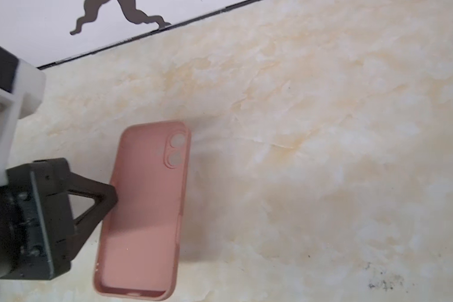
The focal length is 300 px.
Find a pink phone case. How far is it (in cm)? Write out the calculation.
Location: (140, 234)
Edges: (132, 297), (152, 123)
Apparent size = sqrt((152 - 132)**2 + (297 - 123)**2) = 175 px
Physical size ~ 15.0 cm
Depth = focal length * physical size / apparent size = 300 * 15.0 / 175 = 25.7 cm
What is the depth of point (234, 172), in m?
0.339
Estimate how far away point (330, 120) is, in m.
0.331
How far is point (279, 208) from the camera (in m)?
0.303
